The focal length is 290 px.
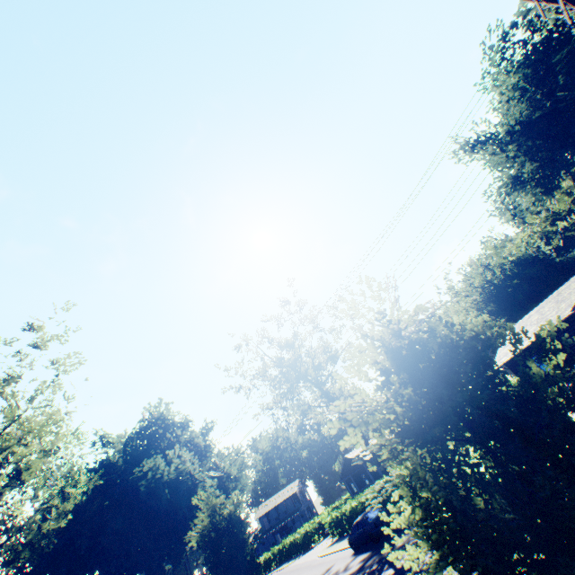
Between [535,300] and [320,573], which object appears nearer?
[320,573]

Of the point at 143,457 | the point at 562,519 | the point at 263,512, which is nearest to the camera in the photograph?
the point at 562,519

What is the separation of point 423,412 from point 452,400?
363mm

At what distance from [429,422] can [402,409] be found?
41 centimetres

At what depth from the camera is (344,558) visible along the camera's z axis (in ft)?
72.3

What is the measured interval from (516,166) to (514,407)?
50152mm

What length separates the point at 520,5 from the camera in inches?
1346

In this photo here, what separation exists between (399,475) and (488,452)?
1366 millimetres

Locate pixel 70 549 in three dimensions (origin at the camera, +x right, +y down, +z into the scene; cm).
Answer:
(-2090, 2522, 2769)

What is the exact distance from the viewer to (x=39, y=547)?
2367cm

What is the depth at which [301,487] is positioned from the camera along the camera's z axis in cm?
6988

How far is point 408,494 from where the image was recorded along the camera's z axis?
12.6ft

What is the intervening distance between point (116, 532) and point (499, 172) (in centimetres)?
6714

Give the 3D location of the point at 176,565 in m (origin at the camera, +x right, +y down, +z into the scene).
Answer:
(-15.14, 37.93, 39.22)

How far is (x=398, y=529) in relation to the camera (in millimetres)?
19062

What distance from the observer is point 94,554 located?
1128 inches

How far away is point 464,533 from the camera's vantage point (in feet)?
9.91

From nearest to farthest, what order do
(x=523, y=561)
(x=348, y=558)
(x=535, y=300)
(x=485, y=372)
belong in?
(x=523, y=561) < (x=485, y=372) < (x=348, y=558) < (x=535, y=300)

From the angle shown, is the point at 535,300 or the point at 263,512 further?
the point at 263,512

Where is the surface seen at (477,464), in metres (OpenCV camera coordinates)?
(2.00, 1.87, 3.03)

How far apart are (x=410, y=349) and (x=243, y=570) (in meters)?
18.5

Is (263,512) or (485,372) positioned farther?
(263,512)

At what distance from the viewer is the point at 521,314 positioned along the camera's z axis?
1941 inches
